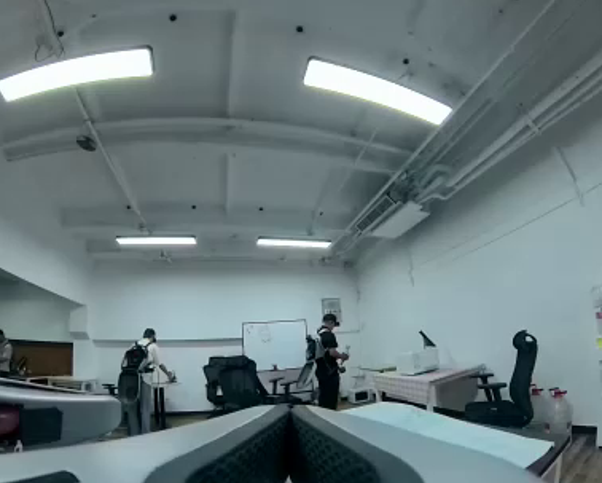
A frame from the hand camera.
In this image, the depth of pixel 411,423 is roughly 2.9 ft.
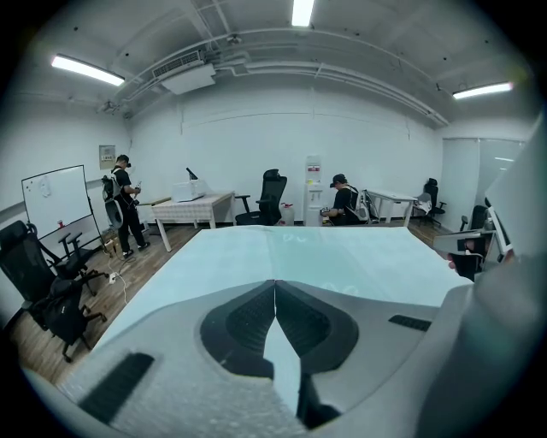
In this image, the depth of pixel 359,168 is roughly 7.1 ft.
